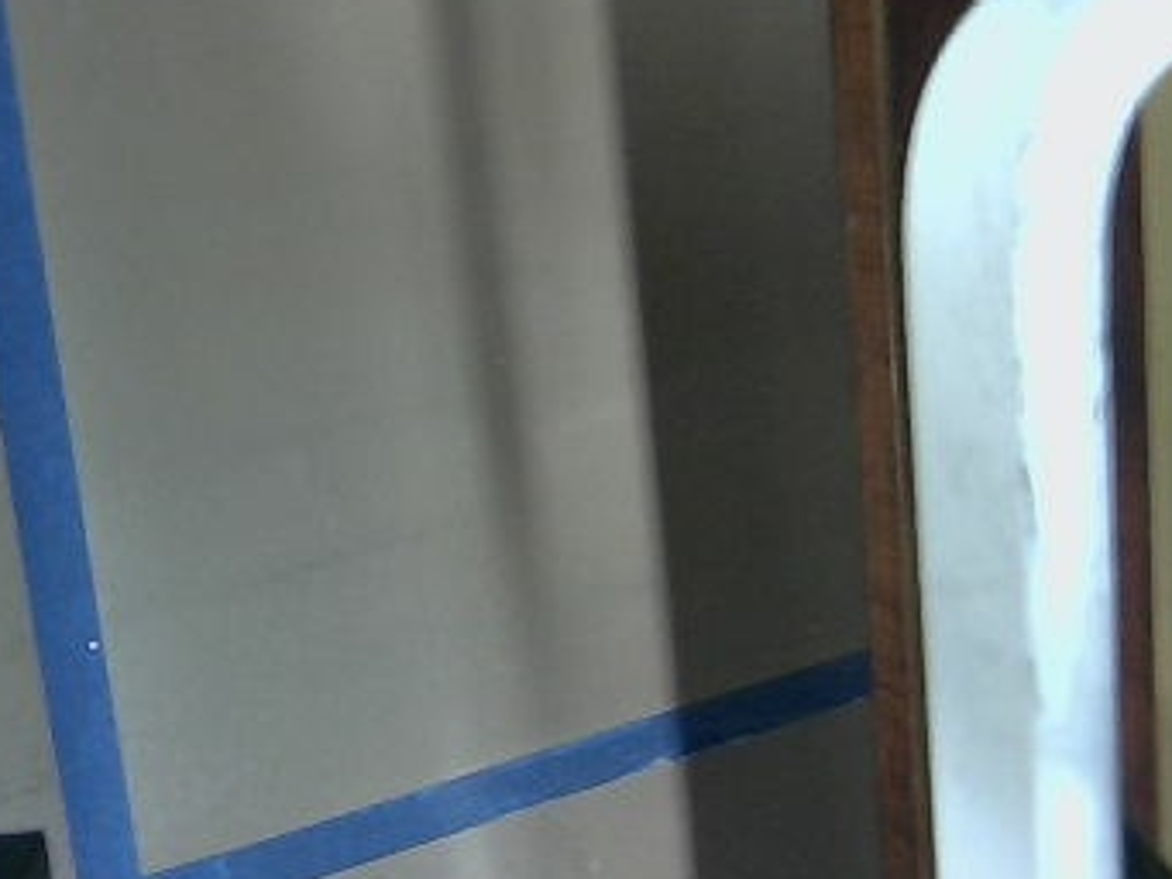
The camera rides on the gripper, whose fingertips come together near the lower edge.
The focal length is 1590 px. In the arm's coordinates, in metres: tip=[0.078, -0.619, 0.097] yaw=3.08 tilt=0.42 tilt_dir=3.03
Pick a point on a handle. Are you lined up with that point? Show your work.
Handle: at (1015, 485)
Going straight down, the gripper lands at: (229, 583)
Offset right in the image: about 0.018 m
Offset up in the image: about 0.046 m
Image right, in the arm's axes = (cos(yaw), sin(yaw)) = (cos(3.08), sin(3.08)) = (-0.998, 0.062)
Image up, in the arm's axes = (-sin(yaw), cos(yaw)) = (-0.062, -0.998)
Move = offset right * image right + offset up * image up = 0.018 * (-0.998, 0.062) + 0.046 * (-0.062, -0.998) = (-0.021, -0.045) m
New position = tip + move = (0.078, -0.619) + (-0.021, -0.045) = (0.057, -0.664) m
Distance to move = sqrt((-0.021)^2 + (-0.045)^2) = 0.050 m
Lined up (within 0.02 m)? 0.050 >= 0.02, so no
